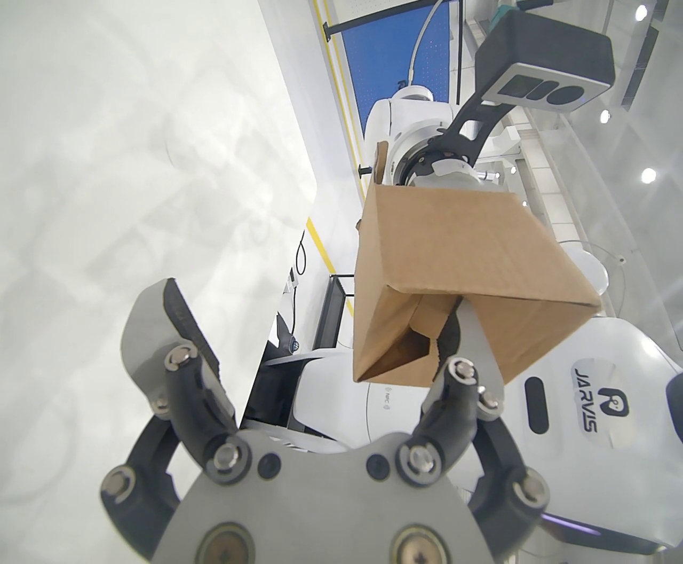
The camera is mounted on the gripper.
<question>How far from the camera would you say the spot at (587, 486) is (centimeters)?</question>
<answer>24</answer>
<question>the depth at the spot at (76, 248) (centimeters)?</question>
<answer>19</answer>
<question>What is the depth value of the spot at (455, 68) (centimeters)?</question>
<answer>230</answer>
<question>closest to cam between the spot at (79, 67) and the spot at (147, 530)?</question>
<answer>spot at (147, 530)</answer>
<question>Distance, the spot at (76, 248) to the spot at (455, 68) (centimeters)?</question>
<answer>327</answer>
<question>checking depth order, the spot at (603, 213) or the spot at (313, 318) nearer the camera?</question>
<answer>spot at (313, 318)</answer>
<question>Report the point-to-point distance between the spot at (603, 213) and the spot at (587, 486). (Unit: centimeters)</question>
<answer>518</answer>
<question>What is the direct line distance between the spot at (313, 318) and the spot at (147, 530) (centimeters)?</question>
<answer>204</answer>
